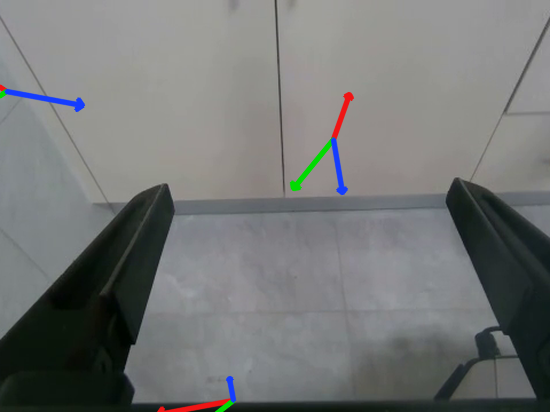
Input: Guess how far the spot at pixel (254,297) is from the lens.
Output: About 83.1 centimeters
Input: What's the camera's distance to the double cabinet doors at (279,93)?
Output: About 65.1 centimeters
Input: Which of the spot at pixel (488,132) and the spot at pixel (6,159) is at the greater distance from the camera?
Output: The spot at pixel (488,132)
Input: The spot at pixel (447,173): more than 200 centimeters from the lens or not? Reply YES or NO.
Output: NO
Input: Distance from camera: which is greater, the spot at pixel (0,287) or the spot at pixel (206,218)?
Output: The spot at pixel (206,218)
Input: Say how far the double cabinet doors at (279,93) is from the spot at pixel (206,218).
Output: About 44.1 centimeters
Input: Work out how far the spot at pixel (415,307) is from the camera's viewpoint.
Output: About 79.8 centimeters
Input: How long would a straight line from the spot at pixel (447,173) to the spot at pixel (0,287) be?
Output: About 86.0 centimeters
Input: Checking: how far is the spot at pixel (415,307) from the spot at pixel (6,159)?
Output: About 82.4 centimeters
